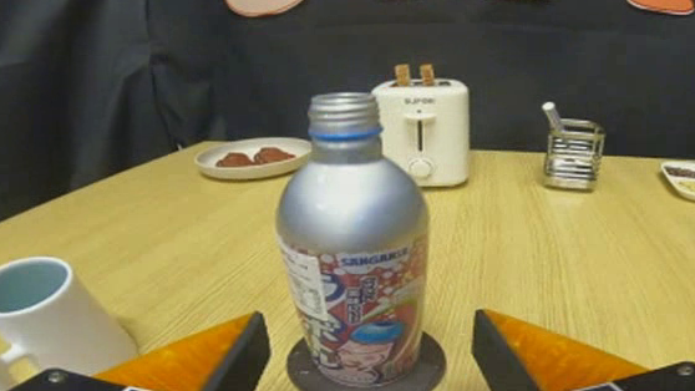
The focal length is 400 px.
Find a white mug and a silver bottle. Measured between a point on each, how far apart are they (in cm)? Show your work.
White mug: pixel (56, 328), depth ≈ 15.5 cm
Silver bottle: pixel (350, 216), depth ≈ 15.7 cm
Gap across the image ≈ 18.1 cm
Depth gap = 15.7 - 15.5 = 0.2 cm
Distance = sqrt(gap across the image^2 + depth gap^2) = sqrt(18.1^2 + 0.2^2) = 18.1 cm
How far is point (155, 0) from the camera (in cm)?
90.3
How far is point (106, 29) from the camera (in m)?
0.846
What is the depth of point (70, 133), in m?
0.851
